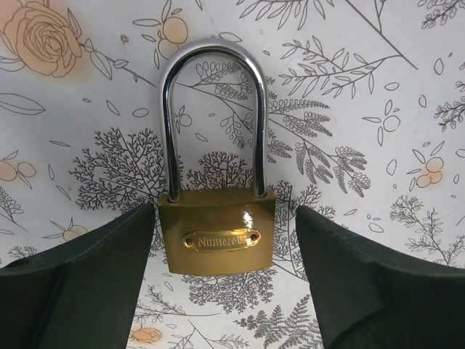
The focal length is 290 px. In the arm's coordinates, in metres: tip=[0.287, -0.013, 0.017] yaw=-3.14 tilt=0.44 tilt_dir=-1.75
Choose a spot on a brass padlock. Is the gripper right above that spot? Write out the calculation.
Brass padlock: pixel (216, 230)
Going straight down, the gripper lands at: (224, 211)
Offset right in the picture ≈ -0.004 m
Offset up in the picture ≈ -0.002 m
Picture right, in the arm's axes = (cos(yaw), sin(yaw)) = (cos(-3.14), sin(-3.14)) = (-1.000, -0.002)
Picture up, in the arm's axes = (-sin(yaw), cos(yaw)) = (0.002, -1.000)
Move = offset right · picture right + offset up · picture up = -0.004 · (-1.000, -0.002) + (-0.002) · (0.002, -1.000) = (0.004, 0.002) m
Target = tip + move = (0.287, -0.013) + (0.004, 0.002) = (0.291, -0.011) m
Distance to move = √(0.004² + 0.002²) = 0.004 m
Lined up (within 0.02 m)? 0.004 < 0.02, so yes
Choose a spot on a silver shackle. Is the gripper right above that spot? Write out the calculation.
Silver shackle: pixel (205, 46)
Going straight down, the gripper lands at: (224, 211)
Offset right in the picture ≈ -0.007 m
Offset up in the picture ≈ 0.079 m
Picture right, in the arm's axes = (cos(yaw), sin(yaw)) = (cos(-3.14), sin(-3.14)) = (-1.000, -0.002)
Picture up, in the arm's axes = (-sin(yaw), cos(yaw)) = (0.002, -1.000)
Move = offset right · picture right + offset up · picture up = -0.007 · (-1.000, -0.002) + 0.079 · (0.002, -1.000) = (0.007, -0.079) m
Target = tip + move = (0.287, -0.013) + (0.007, -0.079) = (0.294, -0.092) m
Distance to move = √(0.007² + (-0.079)²) = 0.079 m
Lined up (within 0.02 m)? 0.079 ≥ 0.02, so no
